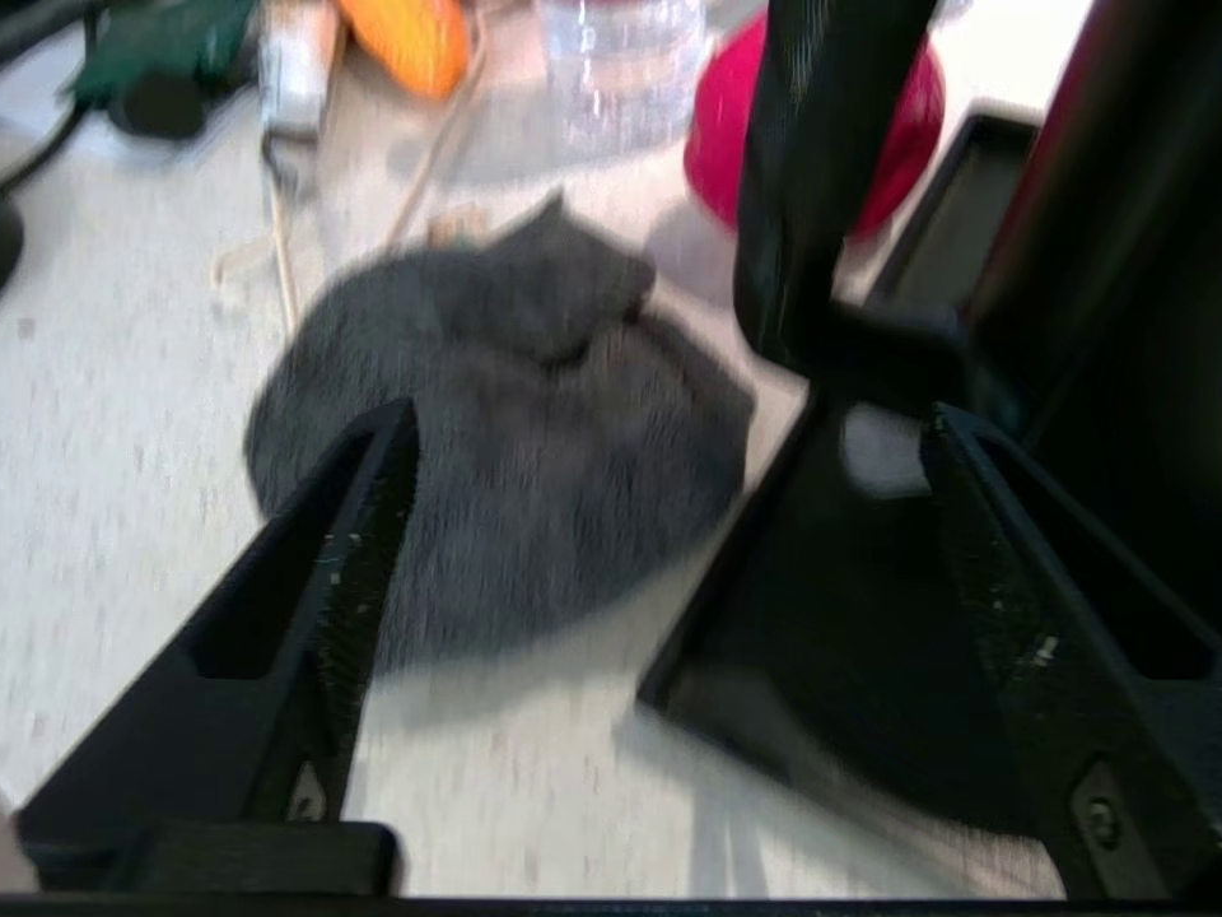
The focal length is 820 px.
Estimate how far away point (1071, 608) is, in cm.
8.8
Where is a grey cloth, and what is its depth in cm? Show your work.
Pixel: (582, 415)
Edge pixels: (372, 266), (611, 597)
Size in pixels = √((611 - 372)² + (597 - 266)²) = 408 px
Real size ≈ 10.3 cm
Depth = focal length × real size / size in pixels = 820 × 10.3 / 408 = 20.7 cm
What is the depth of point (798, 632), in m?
0.202
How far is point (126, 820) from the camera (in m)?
0.064
